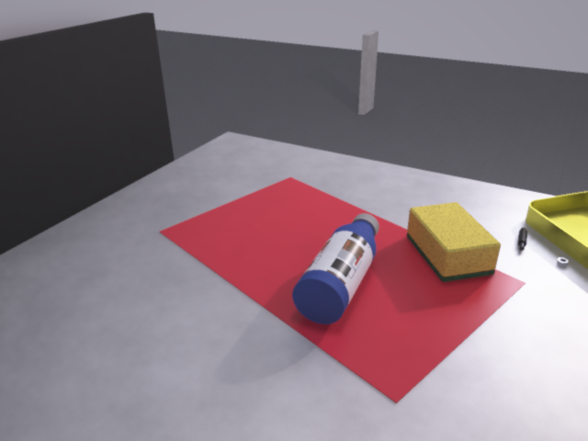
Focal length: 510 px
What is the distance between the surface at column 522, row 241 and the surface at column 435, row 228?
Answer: 11.4 centimeters
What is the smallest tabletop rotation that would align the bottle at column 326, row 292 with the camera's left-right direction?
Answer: 66°
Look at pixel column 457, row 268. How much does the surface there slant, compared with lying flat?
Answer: 90°
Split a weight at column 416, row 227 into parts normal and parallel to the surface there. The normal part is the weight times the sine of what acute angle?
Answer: 0°
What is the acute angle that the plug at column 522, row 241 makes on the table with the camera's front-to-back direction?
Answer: 24°
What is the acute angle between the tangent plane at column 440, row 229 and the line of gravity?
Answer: 90°
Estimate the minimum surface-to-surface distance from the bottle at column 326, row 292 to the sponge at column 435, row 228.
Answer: 4.0 centimeters
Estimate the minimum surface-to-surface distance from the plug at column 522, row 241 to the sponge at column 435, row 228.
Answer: 4.9 centimeters
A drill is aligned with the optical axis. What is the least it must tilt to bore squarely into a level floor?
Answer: 60°
